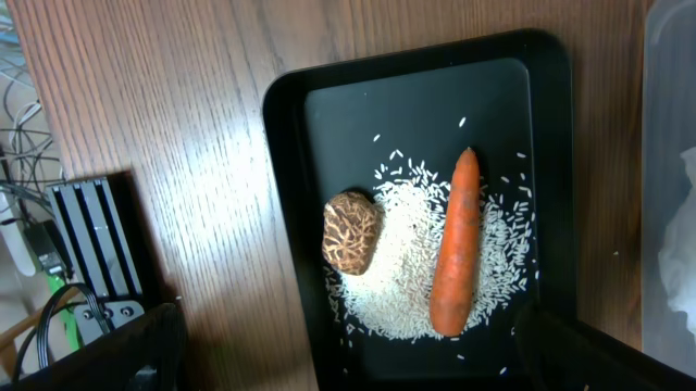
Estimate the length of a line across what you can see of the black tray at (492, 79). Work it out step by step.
Real size ≈ 18.8 cm
Opposite edges: (292, 249), (571, 199)
Size in the image = √((571 − 292)² + (249 − 199)²) = 283 px
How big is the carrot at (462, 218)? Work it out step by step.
Real size ≈ 13.5 cm
Opposite edges: (446, 334), (472, 149)
Size in the image = √((472 − 446)² + (334 − 149)²) = 187 px
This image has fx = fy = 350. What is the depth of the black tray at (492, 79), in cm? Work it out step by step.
Distance = focal length × real size / size in the image = 350 × 18.8 / 283 = 23.3 cm
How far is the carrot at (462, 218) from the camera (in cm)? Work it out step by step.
Distance = focal length × real size / size in the image = 350 × 13.5 / 187 = 25.3 cm
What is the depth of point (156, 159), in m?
0.291
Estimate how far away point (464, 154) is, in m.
0.241
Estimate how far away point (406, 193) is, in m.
0.261
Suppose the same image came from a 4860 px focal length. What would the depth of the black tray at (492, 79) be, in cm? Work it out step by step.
Distance = focal length × real size / size in the image = 4860 × 18.8 / 283 = 322.9 cm
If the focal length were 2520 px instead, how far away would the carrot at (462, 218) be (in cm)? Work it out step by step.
Distance = focal length × real size / size in the image = 2520 × 13.5 / 187 = 181.9 cm
